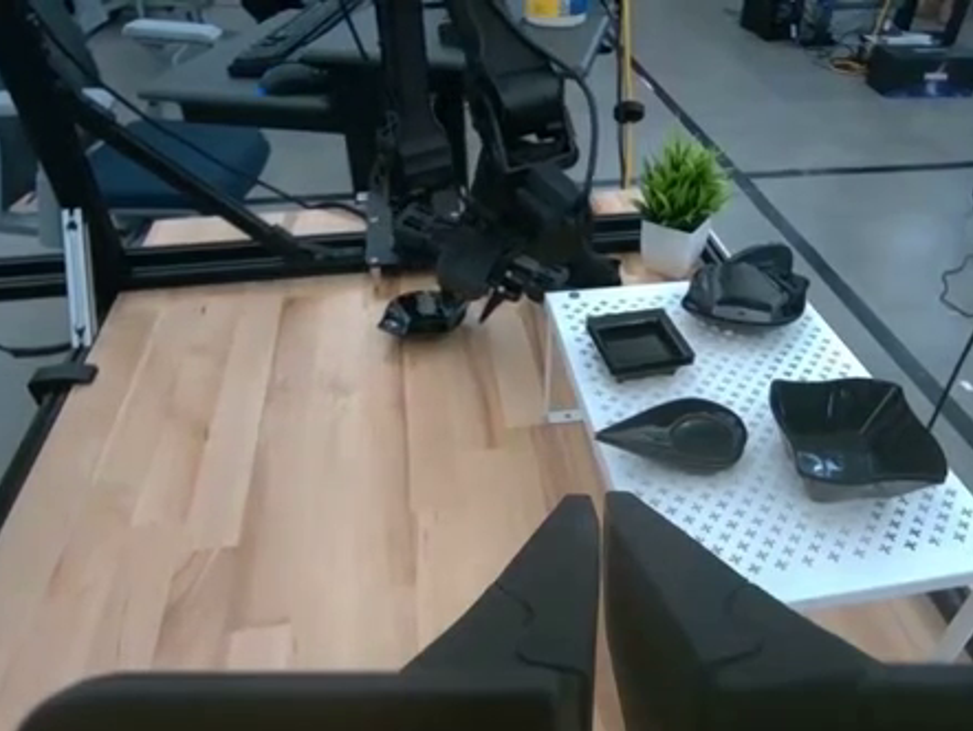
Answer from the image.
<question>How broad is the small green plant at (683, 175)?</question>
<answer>I'd say 10.7 centimetres.</answer>
